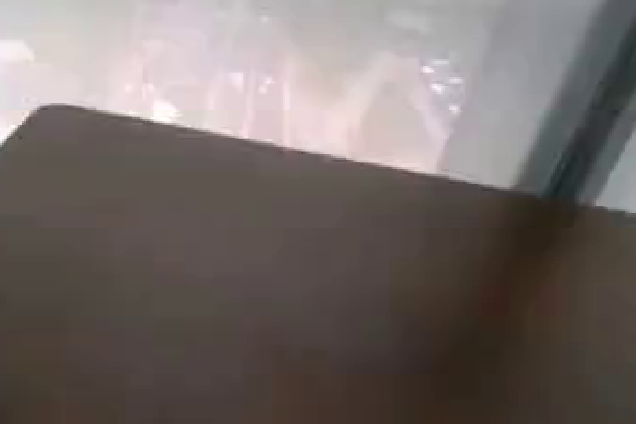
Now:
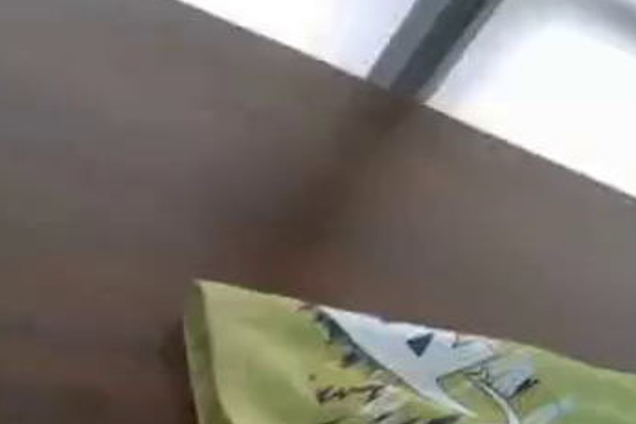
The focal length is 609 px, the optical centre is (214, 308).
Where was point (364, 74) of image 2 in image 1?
[508, 186]
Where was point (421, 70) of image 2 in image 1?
[579, 170]
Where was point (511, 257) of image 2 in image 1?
out of view
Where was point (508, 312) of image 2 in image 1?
out of view
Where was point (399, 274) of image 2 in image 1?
[543, 416]
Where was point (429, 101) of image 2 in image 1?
[599, 203]
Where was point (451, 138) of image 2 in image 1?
[621, 236]
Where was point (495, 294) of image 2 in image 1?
out of view
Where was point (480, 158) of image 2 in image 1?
out of view
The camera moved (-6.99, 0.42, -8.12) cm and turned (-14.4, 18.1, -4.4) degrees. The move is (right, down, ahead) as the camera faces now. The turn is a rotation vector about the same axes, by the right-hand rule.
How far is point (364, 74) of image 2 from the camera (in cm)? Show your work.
Same point in image 1: (508, 186)
Lens distortion: small
Corrected for the turn = (508, 186) rotated by (14.4, -18.1, 4.4) degrees = (323, 51)
Shift in x = 323 - 364 = -41 px
Pixels from centre = 323 - 214 = 109 px
Depth = (focal length * move right - pixels from centre * move ahead) / shift = (609 * (-6.99) - 109 * (-8.12)) / (-41) = (-4256.91 - (-885.08)) / (-41) = -3371.83 / (-41) = 82.2 cm
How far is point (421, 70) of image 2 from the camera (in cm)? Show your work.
Same point in image 1: (579, 170)
Lens distortion: small
Corrected for the turn = (579, 170) rotated by (14.4, -18.1, 4.4) degrees = (385, 46)
Shift in x = 385 - 421 = -36 px
Pixels from centre = 385 - 214 = 171 px
Depth = (focal length * move right - pixels from centre * move ahead) / shift = (609 * (-6.99) - 171 * (-8.12)) / (-36) = (-4256.91 - (-1388.52)) / (-36) = -2868.39 / (-36) = 79.7 cm
